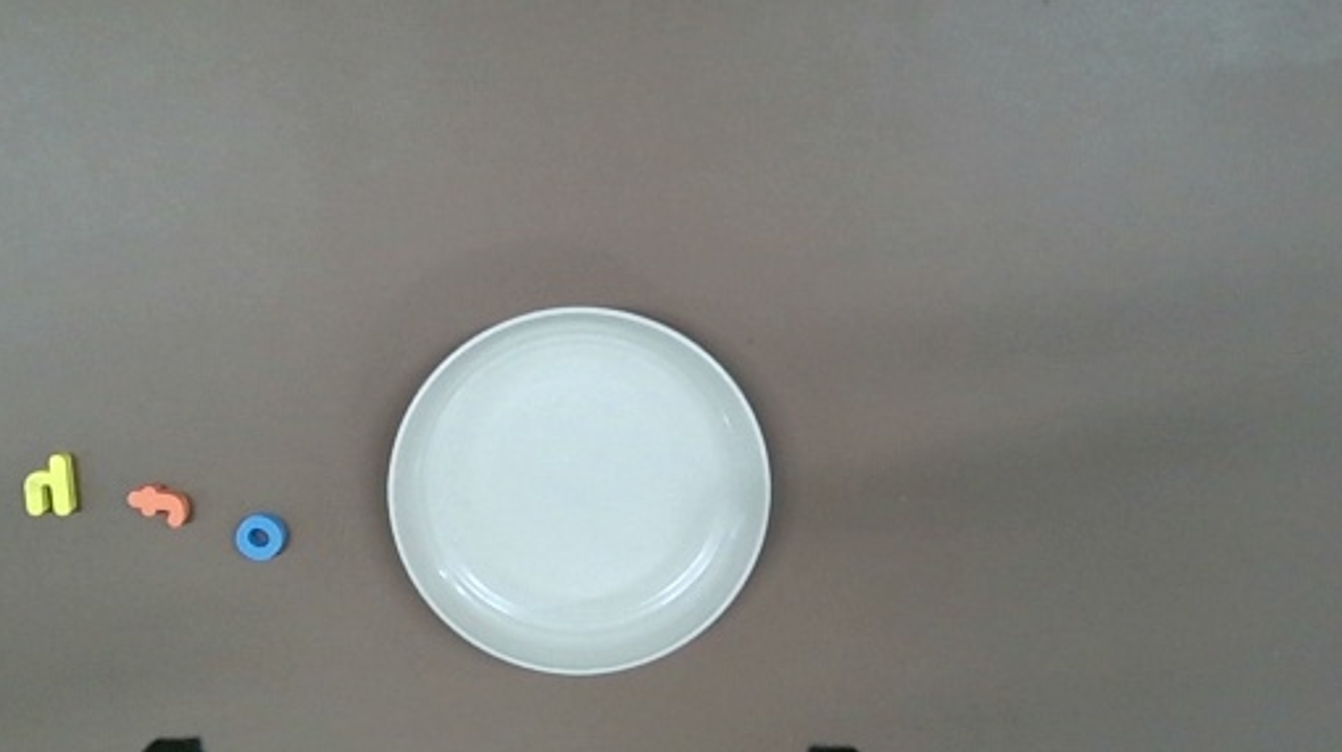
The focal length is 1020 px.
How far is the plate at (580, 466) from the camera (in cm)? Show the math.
Real size ≈ 19.8 cm
Opposite edges: (447, 623), (711, 359)
Size in pixels = √((711 − 447)² + (623 − 359)²) = 373 px
Distance = focal length × real size / size in pixels = 1020 × 19.8 / 373 = 54.1 cm
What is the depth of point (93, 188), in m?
0.519
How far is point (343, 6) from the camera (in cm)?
50.4
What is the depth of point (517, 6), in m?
0.505
